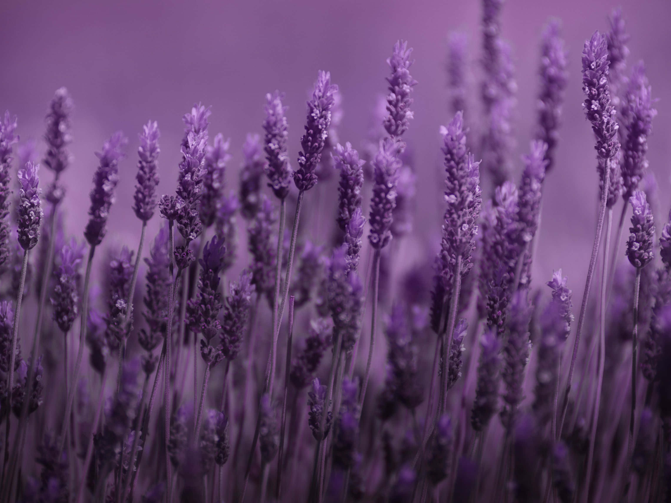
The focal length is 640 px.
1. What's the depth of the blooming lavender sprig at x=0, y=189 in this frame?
It's 24.3 cm away.
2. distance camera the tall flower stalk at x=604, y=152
It's about 25.1 cm away.
